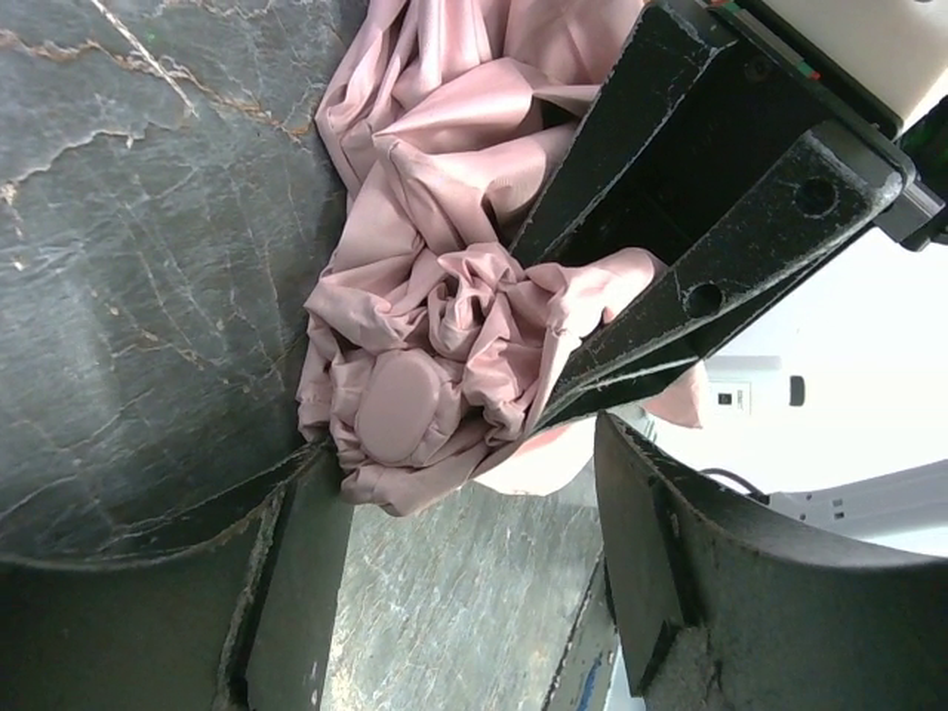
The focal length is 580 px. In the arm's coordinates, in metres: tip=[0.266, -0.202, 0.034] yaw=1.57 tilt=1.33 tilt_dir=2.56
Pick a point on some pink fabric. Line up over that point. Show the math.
Pink fabric: at (422, 307)
Going straight down, the gripper lands at: (364, 431)
Offset right in the image ≈ -0.029 m, after correcting for the viewing angle (in raw pixels, the point is right of the landing spot)
Offset up in the image ≈ 0.028 m
Image right, in the arm's axes = (cos(yaw), sin(yaw)) = (cos(1.57), sin(1.57)) = (0.001, 1.000)
Image up, in the arm's axes = (-sin(yaw), cos(yaw)) = (-1.000, 0.001)
Move = offset right * image right + offset up * image up = -0.029 * (0.001, 1.000) + 0.028 * (-1.000, 0.001) = (-0.028, -0.029) m
Goal = tip + move = (0.266, -0.202) + (-0.028, -0.029) = (0.238, -0.231) m
Length of the move = sqrt((-0.028)^2 + (-0.029)^2) = 0.040 m
Lined up to begin with (within 0.02 m)? 0.040 >= 0.02, so no
